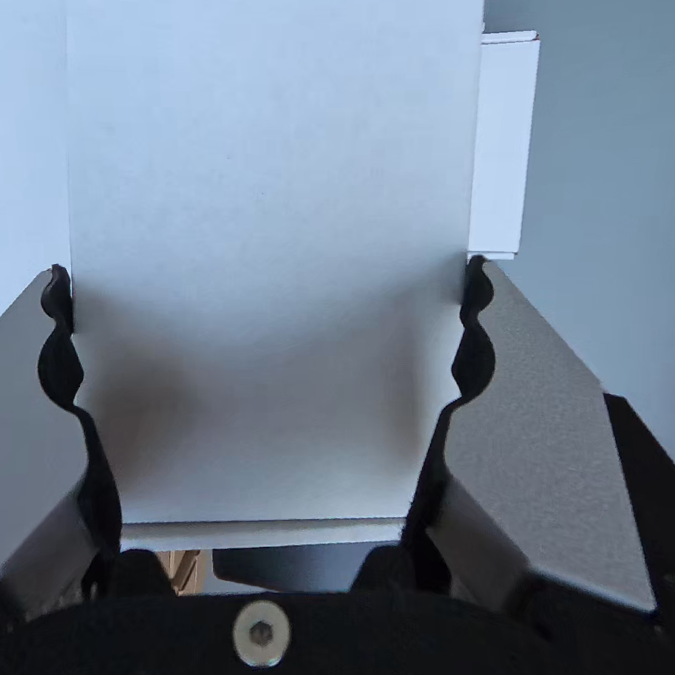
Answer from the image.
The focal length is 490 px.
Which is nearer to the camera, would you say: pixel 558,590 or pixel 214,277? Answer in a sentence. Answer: Pixel 558,590 is in front.
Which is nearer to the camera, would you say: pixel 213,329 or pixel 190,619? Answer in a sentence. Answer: Pixel 190,619 is in front.
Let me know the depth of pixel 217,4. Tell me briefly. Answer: 10.7 cm, roughly.
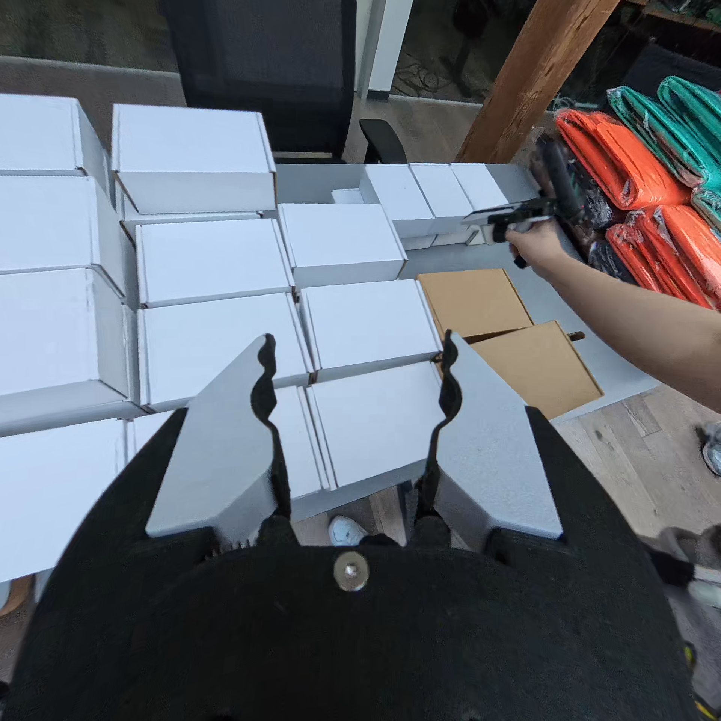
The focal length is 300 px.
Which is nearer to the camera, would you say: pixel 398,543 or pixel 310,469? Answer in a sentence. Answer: Pixel 310,469 is in front.
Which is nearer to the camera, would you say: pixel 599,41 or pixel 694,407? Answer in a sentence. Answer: Pixel 694,407 is in front.
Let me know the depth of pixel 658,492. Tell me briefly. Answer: 146.8 cm, roughly.
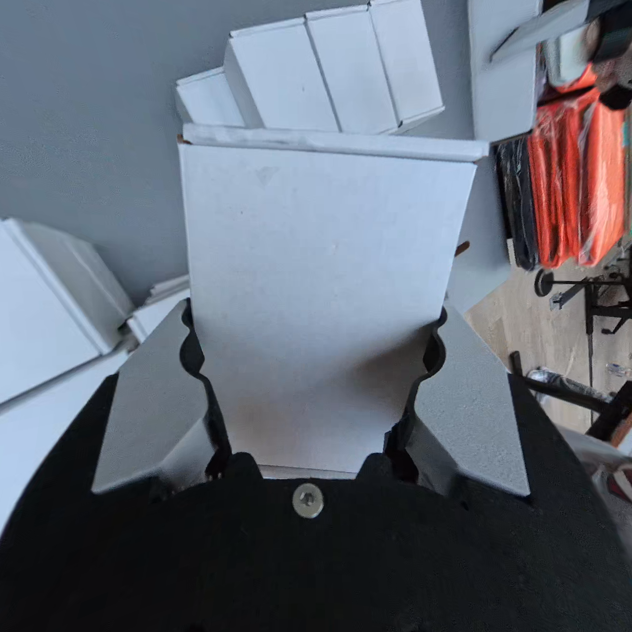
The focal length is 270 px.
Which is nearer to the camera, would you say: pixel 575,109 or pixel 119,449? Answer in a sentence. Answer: Pixel 119,449 is in front.
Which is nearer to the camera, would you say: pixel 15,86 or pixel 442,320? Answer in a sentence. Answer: Pixel 442,320 is in front.
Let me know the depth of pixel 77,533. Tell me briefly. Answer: 4.9 cm, roughly.
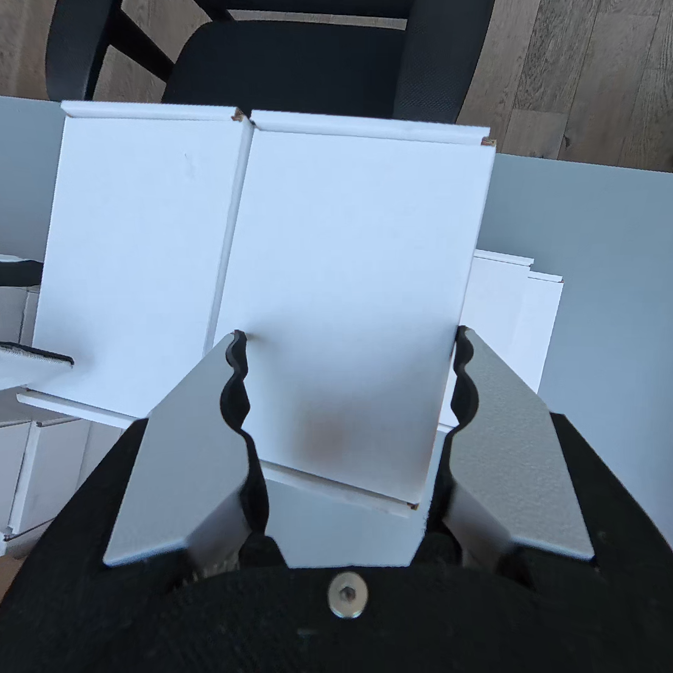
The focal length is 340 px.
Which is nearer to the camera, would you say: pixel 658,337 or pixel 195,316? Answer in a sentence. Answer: Pixel 195,316 is in front.
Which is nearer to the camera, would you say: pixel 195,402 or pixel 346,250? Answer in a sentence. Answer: Pixel 195,402 is in front.
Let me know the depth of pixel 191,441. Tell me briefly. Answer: 8.1 cm, roughly.
